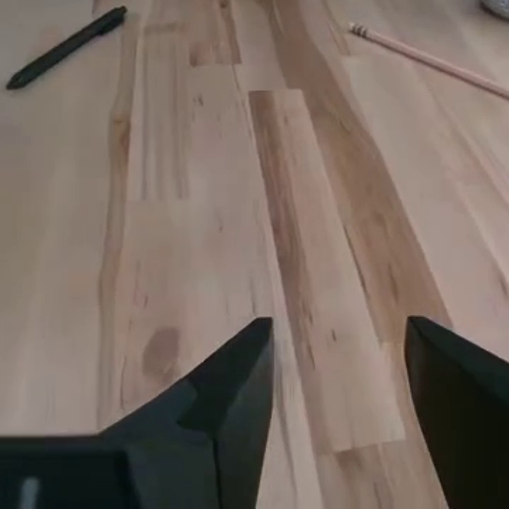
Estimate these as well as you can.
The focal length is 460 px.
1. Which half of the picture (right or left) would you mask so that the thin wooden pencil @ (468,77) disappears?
right
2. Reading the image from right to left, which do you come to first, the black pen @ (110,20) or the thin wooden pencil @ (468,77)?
the thin wooden pencil
